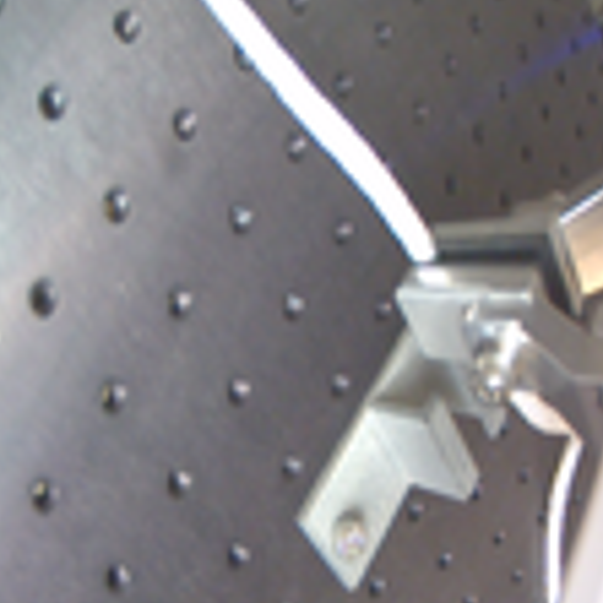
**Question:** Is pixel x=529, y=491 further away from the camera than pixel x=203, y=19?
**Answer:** yes

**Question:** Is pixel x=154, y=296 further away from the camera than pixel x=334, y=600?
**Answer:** no

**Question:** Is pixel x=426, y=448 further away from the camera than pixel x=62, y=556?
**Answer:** yes

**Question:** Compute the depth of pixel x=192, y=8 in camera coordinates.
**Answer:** approximately 144 mm

